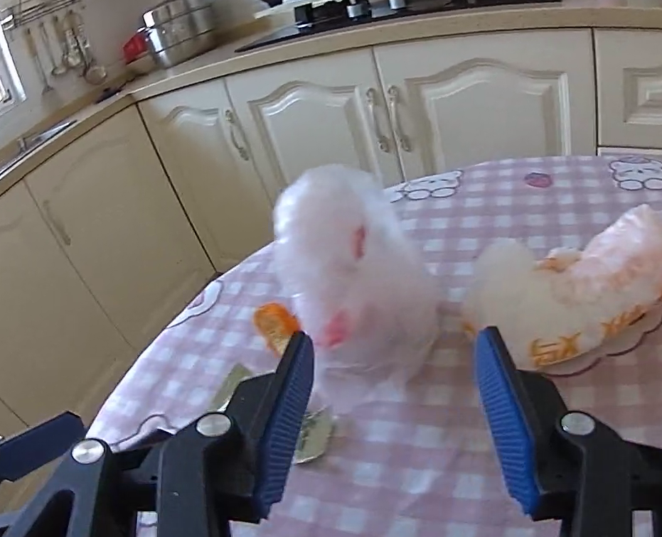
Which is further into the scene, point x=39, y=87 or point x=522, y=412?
point x=39, y=87
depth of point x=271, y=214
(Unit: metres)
1.215 meters
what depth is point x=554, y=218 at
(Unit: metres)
0.282 meters
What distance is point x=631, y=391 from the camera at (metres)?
0.169 meters
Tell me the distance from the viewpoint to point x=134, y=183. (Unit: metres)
1.236 meters
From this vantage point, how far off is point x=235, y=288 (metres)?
0.337 meters
